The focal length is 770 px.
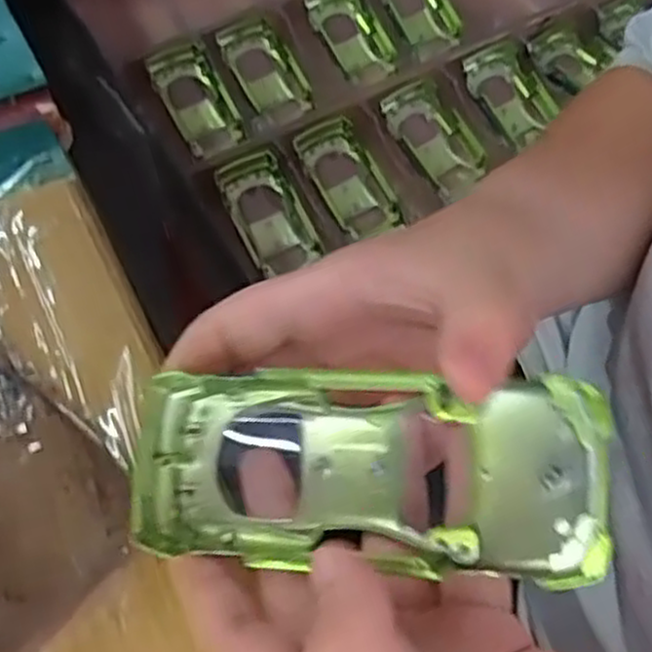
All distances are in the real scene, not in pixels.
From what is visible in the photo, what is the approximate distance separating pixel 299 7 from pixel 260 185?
214mm

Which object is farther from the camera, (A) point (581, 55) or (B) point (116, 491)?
(A) point (581, 55)

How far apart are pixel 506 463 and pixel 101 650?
0.132 metres

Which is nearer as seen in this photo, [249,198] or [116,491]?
[116,491]

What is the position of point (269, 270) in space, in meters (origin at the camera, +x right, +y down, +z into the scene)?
(-0.043, -0.043, 0.608)

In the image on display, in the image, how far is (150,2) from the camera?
2.711 ft

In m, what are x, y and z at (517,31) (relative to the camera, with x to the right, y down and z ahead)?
(0.174, -0.267, 0.687)

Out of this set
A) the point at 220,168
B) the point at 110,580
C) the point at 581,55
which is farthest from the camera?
the point at 581,55

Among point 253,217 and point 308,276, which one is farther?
point 253,217

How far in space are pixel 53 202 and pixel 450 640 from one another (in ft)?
0.786

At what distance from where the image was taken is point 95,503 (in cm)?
25.0

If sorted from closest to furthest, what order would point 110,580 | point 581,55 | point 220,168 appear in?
point 110,580 → point 220,168 → point 581,55

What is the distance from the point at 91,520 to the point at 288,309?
3.55 inches

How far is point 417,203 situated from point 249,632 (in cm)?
52.1

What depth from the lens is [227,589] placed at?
21.7 cm

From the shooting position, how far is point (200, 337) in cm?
25.3

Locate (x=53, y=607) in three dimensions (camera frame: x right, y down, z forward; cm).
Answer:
(-8.1, 8.4, 23.6)

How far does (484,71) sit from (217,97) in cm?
24.2

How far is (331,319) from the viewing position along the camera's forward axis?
0.250 metres

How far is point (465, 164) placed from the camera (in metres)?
0.656

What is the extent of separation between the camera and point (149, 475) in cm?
23.5

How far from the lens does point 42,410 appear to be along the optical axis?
26.7 cm

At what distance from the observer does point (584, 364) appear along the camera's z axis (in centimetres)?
37.9
